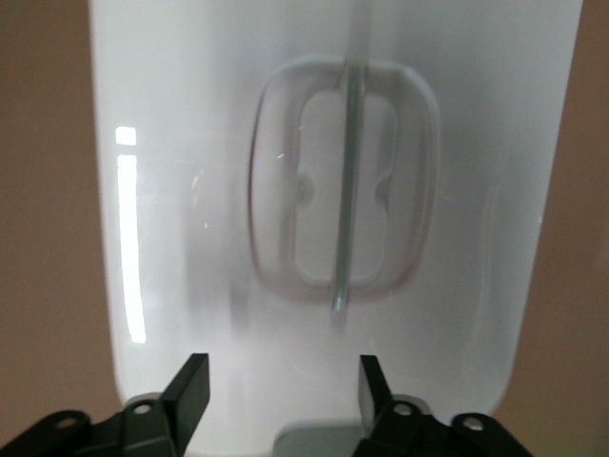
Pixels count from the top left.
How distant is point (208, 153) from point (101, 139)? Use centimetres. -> 5.4 cm
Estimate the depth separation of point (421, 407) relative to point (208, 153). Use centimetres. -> 4.4 cm
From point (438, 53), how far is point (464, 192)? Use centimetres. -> 7.7 cm
